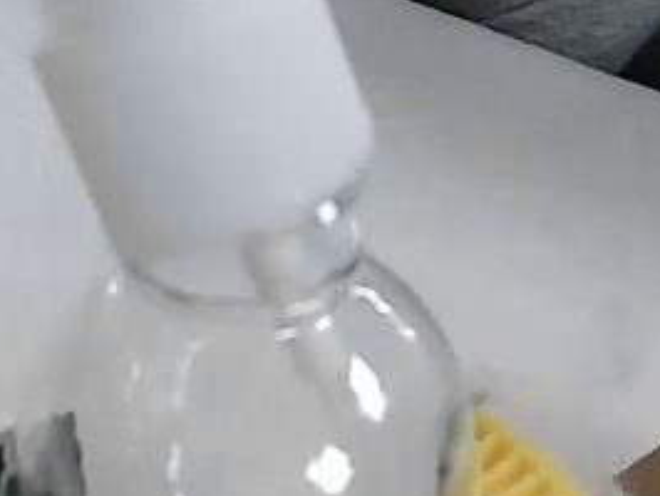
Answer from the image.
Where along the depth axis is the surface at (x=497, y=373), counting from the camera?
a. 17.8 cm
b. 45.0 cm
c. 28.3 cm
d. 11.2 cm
c
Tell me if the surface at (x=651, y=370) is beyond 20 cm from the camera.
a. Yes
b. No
a
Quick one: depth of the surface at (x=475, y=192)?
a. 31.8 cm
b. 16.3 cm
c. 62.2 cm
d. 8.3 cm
a
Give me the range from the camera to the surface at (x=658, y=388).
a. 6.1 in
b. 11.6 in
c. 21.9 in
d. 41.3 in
b
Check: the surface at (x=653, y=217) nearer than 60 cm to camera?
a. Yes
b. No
a
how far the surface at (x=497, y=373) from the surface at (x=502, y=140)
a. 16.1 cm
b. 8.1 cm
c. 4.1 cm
b
